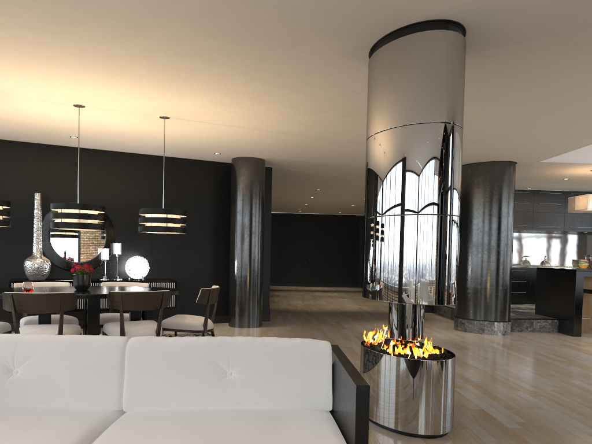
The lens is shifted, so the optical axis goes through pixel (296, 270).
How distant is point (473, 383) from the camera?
4943 millimetres

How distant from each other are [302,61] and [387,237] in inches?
64.6

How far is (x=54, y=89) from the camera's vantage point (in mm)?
4902

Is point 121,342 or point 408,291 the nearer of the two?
point 121,342

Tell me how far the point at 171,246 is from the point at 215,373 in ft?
20.5

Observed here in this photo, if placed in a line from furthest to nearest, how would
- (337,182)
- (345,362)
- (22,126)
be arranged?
(337,182) > (22,126) > (345,362)

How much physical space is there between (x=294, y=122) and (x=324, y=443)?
4705 millimetres

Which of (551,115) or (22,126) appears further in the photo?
(22,126)

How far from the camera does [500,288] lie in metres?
8.04

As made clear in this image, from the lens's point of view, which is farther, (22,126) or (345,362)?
(22,126)

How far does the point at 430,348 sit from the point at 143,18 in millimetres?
2916

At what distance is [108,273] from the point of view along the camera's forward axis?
7.90 meters

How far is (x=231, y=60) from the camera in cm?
407

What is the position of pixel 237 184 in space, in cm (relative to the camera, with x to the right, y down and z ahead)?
(-93, -138, 817)

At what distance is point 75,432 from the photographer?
1945 millimetres

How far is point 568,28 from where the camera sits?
11.1ft

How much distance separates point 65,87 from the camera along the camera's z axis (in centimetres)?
482

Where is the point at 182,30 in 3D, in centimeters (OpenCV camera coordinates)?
(-78, -166, 354)

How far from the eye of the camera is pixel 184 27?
3.48 meters

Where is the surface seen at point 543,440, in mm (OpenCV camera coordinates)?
(1658, 1134, 3416)

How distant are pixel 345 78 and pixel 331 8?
1.28 meters

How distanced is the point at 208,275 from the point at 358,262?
37.3ft

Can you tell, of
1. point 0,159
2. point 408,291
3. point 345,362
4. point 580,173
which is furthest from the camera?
point 580,173
